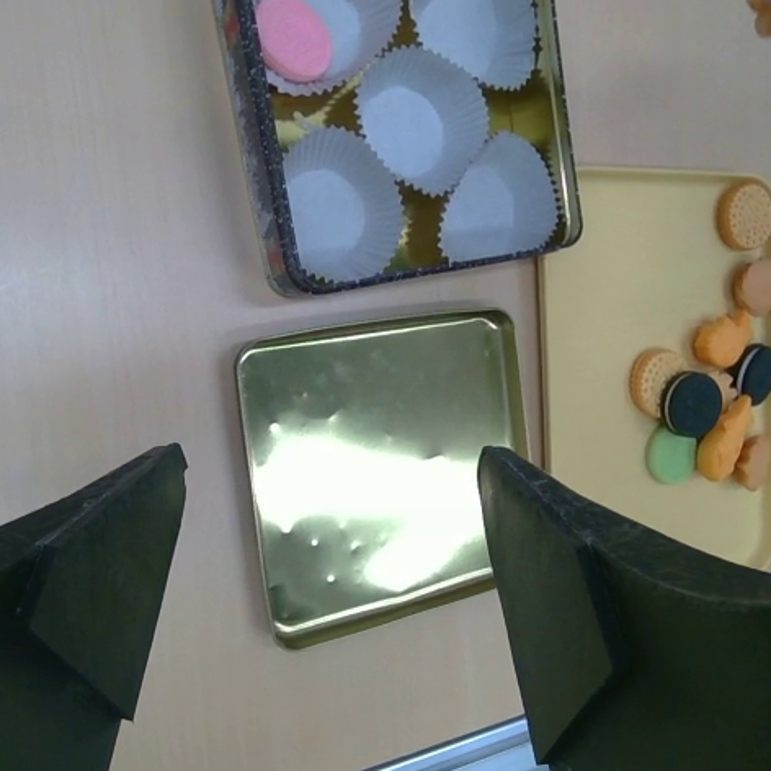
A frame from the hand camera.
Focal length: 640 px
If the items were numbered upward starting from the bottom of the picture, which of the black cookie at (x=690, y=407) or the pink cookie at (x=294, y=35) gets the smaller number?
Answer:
the black cookie
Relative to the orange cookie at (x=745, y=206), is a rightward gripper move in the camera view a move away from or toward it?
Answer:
toward
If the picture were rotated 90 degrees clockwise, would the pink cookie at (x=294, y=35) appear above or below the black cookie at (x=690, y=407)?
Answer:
above
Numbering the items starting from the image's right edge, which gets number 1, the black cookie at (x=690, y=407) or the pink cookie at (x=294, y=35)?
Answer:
the black cookie
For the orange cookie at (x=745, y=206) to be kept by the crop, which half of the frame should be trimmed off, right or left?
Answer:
left
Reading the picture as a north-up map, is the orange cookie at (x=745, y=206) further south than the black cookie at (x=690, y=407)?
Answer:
no
